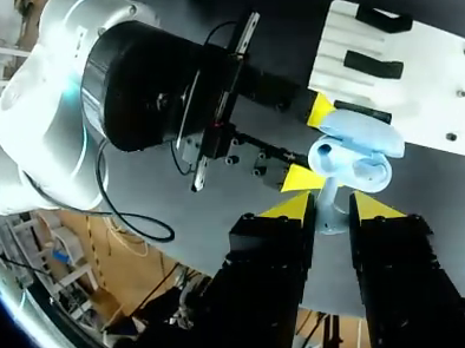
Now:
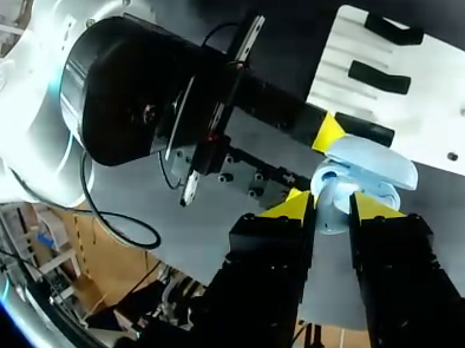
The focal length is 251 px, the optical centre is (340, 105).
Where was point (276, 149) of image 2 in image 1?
[280, 136]
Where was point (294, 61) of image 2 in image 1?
[292, 56]
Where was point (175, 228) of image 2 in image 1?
[186, 221]
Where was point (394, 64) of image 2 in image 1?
[387, 51]
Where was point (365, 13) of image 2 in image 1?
[356, 6]
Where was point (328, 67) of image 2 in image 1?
[325, 59]
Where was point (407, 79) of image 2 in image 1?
[400, 64]
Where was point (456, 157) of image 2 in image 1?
[454, 137]
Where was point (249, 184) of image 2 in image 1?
[254, 164]
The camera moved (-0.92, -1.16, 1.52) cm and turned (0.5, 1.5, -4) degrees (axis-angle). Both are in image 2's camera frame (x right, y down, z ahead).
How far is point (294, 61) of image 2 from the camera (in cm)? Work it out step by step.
Match in image 1: (292, 56)
Lens distortion: small
Corrected for the turn = (292, 56) rotated by (-0.5, -1.5, 4) degrees = (289, 55)
Shift in y = 55 - 61 = -6 px, too small to triangulate
Estimated depth ≈ 30.2 cm
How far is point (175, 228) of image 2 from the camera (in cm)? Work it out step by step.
Match in image 1: (186, 221)
Lens distortion: too large to triangulate
Estimated depth ≈ 29.2 cm
